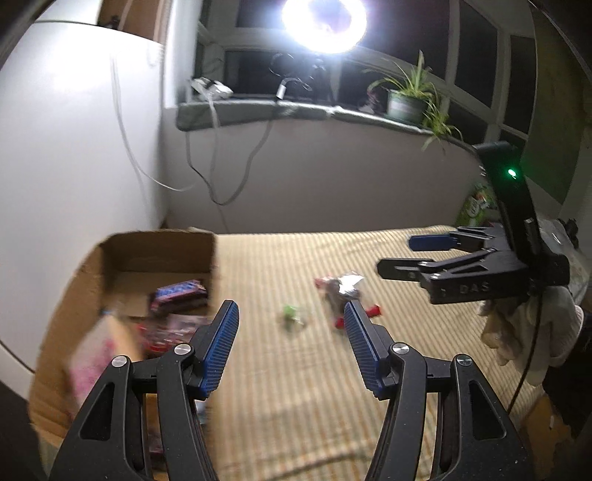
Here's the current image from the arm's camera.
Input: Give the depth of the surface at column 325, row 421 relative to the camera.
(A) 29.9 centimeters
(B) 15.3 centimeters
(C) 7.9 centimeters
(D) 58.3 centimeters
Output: B
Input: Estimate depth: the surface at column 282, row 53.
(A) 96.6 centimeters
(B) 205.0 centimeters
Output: A
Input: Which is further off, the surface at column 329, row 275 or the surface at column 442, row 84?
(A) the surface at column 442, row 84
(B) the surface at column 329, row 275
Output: A
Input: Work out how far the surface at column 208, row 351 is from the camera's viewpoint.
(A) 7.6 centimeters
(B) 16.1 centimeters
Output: A
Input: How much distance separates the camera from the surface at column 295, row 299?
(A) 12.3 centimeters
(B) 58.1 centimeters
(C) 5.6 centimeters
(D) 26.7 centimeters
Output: D
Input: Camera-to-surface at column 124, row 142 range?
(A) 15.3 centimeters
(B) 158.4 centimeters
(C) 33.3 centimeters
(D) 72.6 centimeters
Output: C
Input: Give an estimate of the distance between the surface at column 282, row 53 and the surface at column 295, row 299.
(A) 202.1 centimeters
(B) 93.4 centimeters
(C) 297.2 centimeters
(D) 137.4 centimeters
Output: D
